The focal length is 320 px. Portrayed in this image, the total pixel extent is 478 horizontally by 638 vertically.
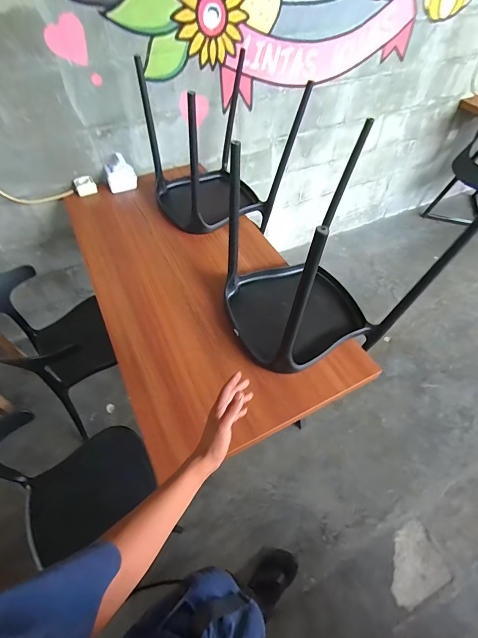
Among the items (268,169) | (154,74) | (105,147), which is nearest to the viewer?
(154,74)

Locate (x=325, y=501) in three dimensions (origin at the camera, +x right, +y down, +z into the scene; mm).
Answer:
(359, 756, 1344)

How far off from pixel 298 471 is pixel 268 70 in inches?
67.10

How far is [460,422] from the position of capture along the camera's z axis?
5.114ft

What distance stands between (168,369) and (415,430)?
48.31 inches

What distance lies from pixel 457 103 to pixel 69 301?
259.9cm

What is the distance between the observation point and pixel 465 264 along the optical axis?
217.0cm

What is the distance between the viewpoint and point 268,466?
4.687ft

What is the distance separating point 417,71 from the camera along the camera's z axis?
1697 mm

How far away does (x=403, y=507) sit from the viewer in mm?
1321

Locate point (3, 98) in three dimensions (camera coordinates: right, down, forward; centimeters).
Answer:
(-76.1, -71.2, 104.8)

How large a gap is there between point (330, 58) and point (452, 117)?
1.159 metres

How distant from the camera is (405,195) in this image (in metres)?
2.447

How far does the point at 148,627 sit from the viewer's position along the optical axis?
0.397 meters

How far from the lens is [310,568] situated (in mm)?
1198

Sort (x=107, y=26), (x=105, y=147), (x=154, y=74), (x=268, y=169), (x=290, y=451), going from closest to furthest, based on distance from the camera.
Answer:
(x=107, y=26)
(x=154, y=74)
(x=105, y=147)
(x=290, y=451)
(x=268, y=169)

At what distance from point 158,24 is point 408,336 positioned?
1827 millimetres

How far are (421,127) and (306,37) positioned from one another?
1.090 meters

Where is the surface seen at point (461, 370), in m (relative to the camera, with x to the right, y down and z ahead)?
(1.158, 0.267, 1.689)

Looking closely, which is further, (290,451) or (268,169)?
(268,169)

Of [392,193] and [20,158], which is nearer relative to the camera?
[20,158]

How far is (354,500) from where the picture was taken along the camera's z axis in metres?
1.348

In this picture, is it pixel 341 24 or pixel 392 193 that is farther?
pixel 392 193
